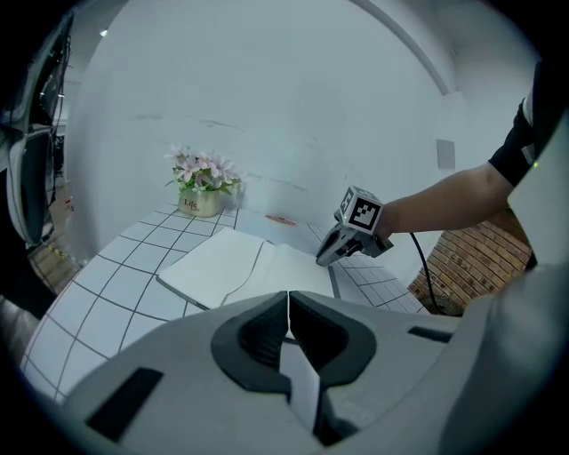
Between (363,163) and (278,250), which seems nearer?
(278,250)

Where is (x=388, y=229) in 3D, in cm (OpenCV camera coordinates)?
(22.4, 0.9, 25.3)

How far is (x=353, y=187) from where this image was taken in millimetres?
262

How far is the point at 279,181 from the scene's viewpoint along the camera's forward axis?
516mm

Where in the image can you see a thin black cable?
[424,264]

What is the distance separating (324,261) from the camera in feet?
1.01

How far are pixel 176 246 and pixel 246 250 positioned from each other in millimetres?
150

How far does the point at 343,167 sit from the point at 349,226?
16.48 inches

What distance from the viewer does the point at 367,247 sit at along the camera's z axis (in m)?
0.27

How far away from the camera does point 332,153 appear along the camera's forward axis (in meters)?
0.51

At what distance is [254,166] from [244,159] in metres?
0.05

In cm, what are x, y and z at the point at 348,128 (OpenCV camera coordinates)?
(26.8, -41.9, 47.2)

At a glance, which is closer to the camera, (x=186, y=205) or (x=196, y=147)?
(x=186, y=205)

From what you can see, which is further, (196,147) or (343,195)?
(343,195)

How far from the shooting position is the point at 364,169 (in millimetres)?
566

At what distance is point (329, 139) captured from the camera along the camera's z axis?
0.48 m

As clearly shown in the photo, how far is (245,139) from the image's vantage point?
1.395 ft

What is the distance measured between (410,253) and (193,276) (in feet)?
4.40
